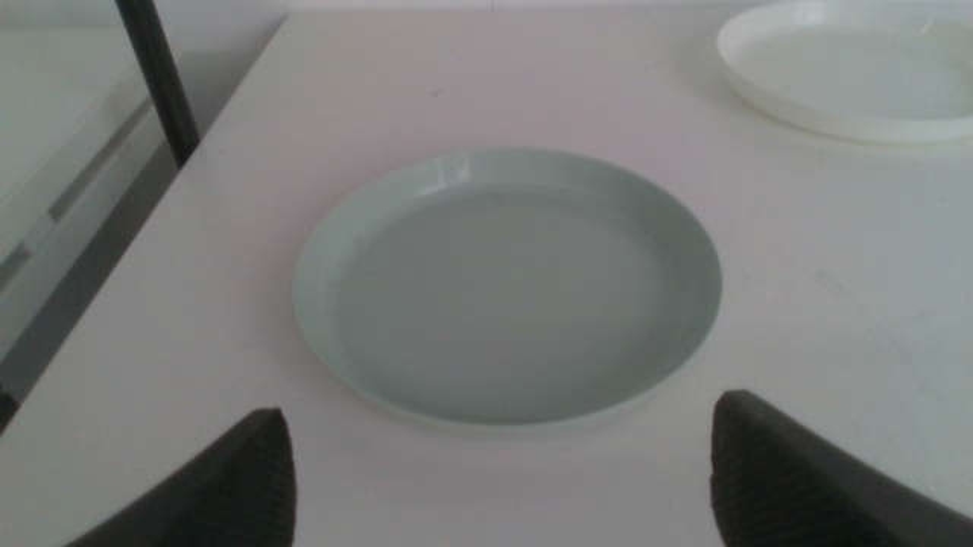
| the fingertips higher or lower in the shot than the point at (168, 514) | higher |
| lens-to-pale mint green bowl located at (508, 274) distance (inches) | 13.1 |
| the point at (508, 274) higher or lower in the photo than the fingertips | higher |
